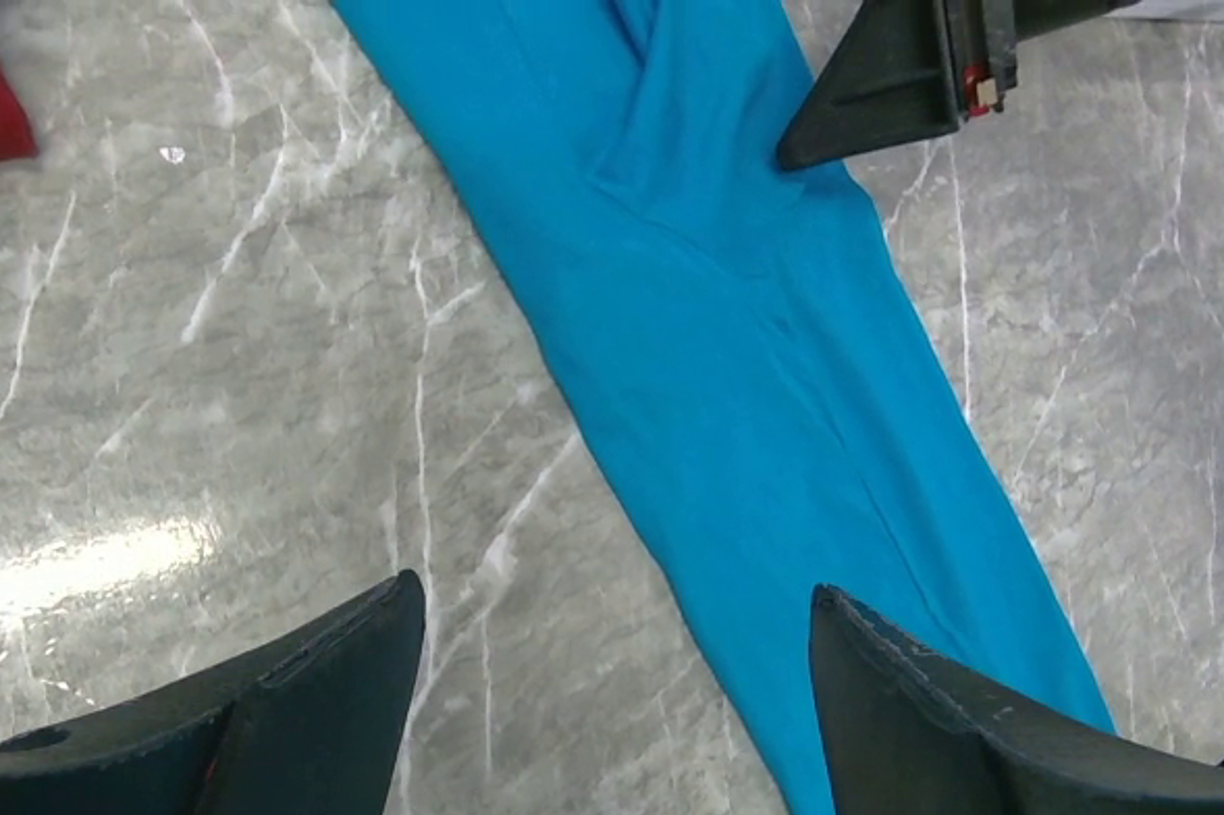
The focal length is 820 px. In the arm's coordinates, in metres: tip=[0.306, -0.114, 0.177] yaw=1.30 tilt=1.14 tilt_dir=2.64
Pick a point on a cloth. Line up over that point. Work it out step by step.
Cloth: pixel (715, 302)
Spot straight below the gripper: (425, 634)
Gap right in the image ~ 0.117 m
Gap up in the image ~ 0.151 m
Image right, in the arm's axes = (cos(yaw), sin(yaw)) = (cos(1.30), sin(1.30)) = (0.267, 0.964)
Image up, in the arm's axes = (-sin(yaw), cos(yaw)) = (-0.964, 0.267)
Move = gap right * image right + gap up * image up = 0.117 * (0.267, 0.964) + 0.151 * (-0.964, 0.267) = (-0.114, 0.153) m
Goal = tip + move = (0.306, -0.114) + (-0.114, 0.153) = (0.192, 0.039) m
Distance to move = sqrt((-0.114)**2 + 0.153**2) = 0.191 m
Lined up before moving (within 0.02 m)? 0.191 >= 0.02, so no
